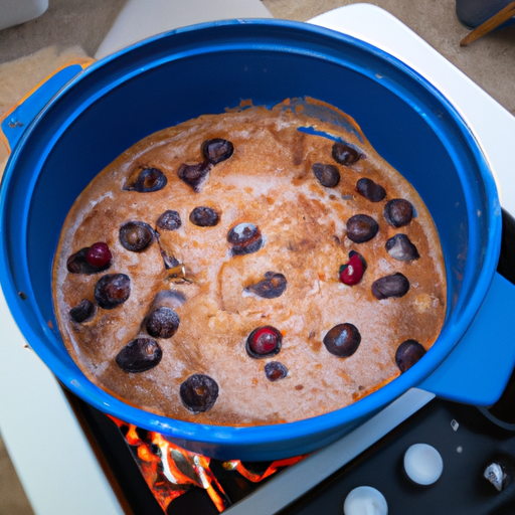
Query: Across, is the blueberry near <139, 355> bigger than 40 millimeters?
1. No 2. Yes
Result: 1
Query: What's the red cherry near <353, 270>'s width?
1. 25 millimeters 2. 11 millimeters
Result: 2
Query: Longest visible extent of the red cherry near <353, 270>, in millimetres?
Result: 17 millimeters
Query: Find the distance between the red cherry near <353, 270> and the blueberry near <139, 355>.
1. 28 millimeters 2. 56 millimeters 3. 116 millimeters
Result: 3
